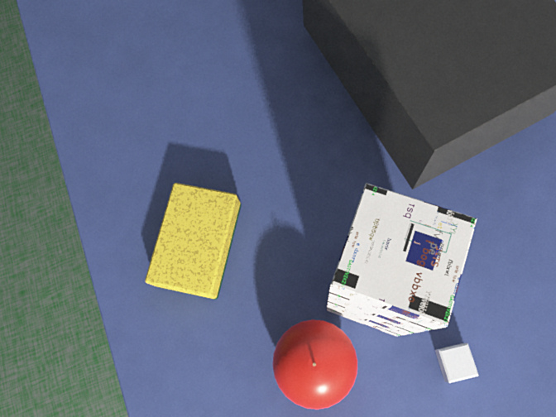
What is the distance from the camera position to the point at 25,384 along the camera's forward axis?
1259mm

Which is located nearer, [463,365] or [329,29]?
[463,365]

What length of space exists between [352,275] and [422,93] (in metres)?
0.203

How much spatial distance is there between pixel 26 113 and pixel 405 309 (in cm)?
154.2

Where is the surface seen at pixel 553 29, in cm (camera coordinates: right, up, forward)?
(23.9, 15.6, 40.9)

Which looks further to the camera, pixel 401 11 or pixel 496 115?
pixel 401 11

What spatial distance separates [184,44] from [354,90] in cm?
20.9

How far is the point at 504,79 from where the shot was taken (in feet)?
1.311

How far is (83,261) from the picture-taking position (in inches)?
52.85

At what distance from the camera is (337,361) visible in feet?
1.244

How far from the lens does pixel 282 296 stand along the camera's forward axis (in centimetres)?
46.0

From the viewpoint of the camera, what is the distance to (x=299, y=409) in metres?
0.430

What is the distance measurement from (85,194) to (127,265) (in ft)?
0.307

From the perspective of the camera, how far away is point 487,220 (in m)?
0.465

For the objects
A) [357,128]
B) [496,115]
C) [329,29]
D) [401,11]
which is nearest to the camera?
[496,115]

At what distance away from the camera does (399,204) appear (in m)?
0.286

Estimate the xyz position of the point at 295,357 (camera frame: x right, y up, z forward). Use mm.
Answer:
(14, -120, 381)
